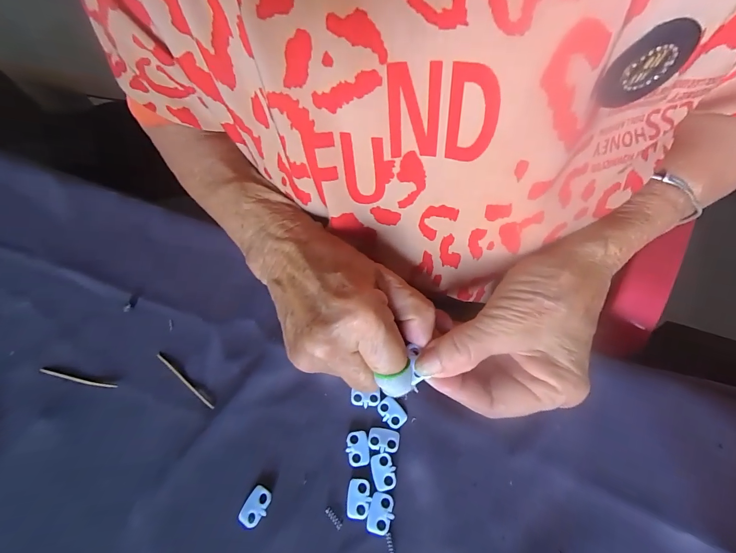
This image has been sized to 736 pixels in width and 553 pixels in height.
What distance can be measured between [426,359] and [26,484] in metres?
0.250

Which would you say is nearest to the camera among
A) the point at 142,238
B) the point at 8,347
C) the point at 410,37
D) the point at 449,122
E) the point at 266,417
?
the point at 410,37

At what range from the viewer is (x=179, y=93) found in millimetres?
229

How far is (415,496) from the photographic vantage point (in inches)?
7.56

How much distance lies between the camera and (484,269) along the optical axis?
20.5 centimetres

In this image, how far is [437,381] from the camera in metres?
0.192

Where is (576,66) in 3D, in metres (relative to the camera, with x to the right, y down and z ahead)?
(0.075, -0.075, 0.123)

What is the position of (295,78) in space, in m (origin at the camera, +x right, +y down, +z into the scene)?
(-0.032, -0.087, 0.151)

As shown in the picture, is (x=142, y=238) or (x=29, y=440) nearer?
(x=29, y=440)

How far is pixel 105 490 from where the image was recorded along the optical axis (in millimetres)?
203

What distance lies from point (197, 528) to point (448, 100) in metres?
0.252

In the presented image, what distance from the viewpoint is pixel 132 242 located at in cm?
30.0

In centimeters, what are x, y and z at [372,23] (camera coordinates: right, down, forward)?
(0.2, -9.4, 12.8)

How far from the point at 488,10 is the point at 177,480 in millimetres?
273

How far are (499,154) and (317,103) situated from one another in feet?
0.285

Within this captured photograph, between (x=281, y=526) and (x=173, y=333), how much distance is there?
0.485 feet

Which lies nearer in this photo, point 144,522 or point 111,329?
point 144,522

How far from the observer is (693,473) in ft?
0.626

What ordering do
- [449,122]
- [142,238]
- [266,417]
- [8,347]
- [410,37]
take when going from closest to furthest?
1. [410,37]
2. [449,122]
3. [266,417]
4. [8,347]
5. [142,238]

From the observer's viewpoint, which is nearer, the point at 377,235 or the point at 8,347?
the point at 377,235

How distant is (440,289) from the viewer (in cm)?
22.4

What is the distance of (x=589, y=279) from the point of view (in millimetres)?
172

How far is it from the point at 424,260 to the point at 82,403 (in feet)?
0.805
